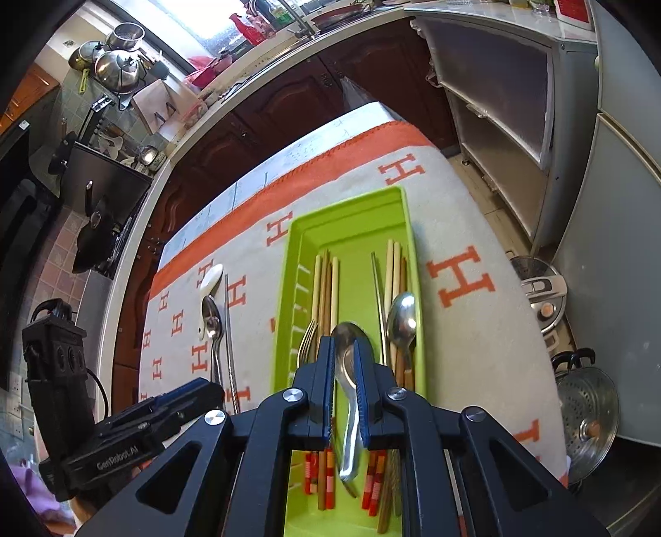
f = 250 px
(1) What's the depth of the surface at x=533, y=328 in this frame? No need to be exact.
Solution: 15 centimeters
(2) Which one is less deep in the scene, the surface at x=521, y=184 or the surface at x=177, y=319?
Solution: The surface at x=177, y=319
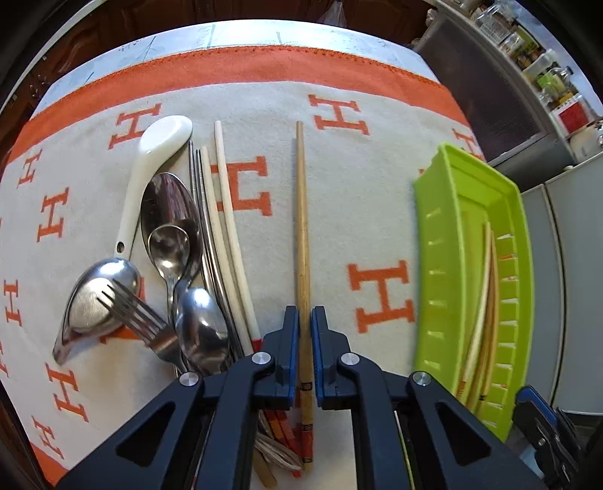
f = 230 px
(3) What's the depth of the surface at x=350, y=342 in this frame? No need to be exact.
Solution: 14 centimeters
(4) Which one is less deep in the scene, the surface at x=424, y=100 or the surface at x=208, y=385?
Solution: The surface at x=208, y=385
